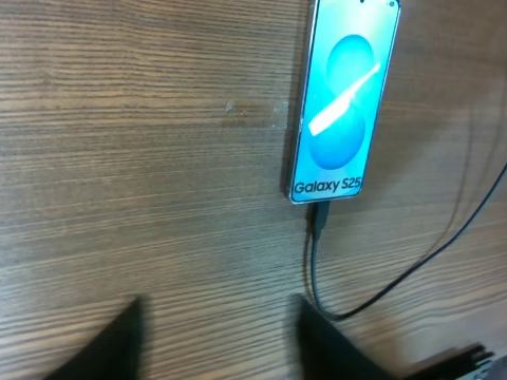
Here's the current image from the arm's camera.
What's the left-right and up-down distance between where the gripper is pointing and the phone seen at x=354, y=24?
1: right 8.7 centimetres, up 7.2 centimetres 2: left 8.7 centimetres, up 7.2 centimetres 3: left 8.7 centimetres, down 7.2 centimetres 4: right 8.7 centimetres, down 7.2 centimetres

1

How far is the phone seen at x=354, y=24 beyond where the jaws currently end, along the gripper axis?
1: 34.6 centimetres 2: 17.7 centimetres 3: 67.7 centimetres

2

